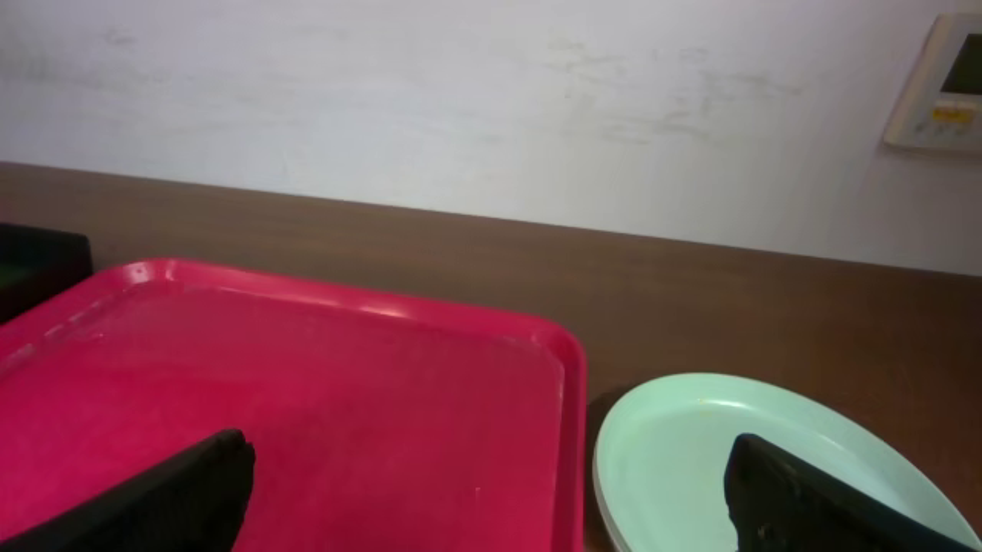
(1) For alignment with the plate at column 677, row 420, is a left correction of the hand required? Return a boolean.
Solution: False
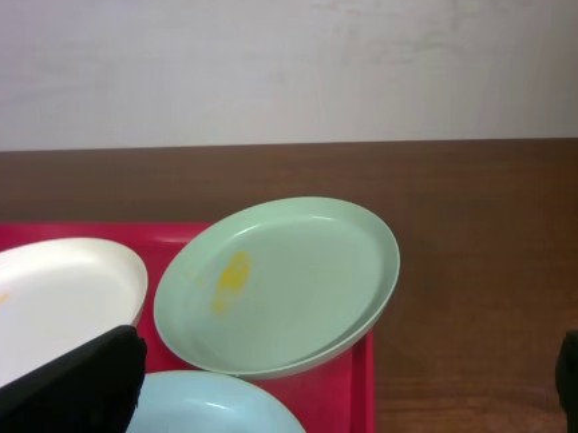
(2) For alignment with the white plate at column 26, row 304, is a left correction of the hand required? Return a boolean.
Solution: True
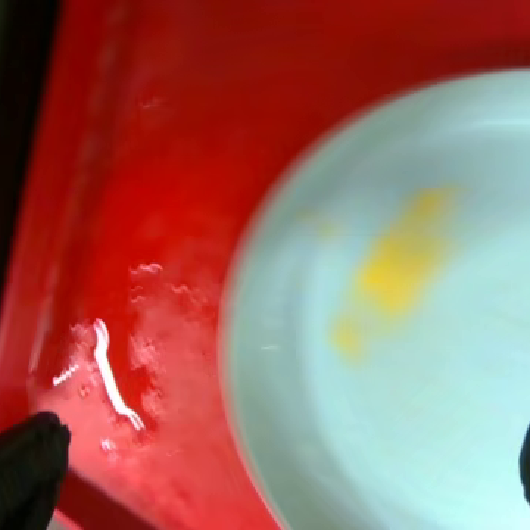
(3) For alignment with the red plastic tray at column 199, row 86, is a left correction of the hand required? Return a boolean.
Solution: True
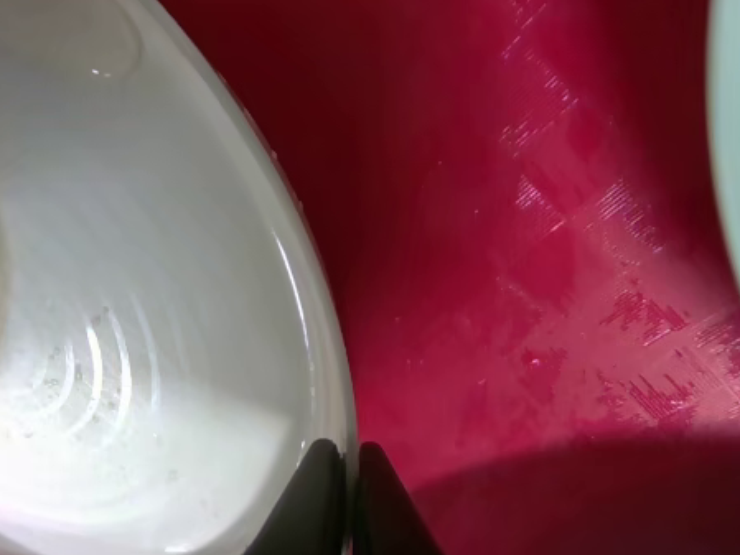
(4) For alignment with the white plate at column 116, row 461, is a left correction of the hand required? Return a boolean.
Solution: True
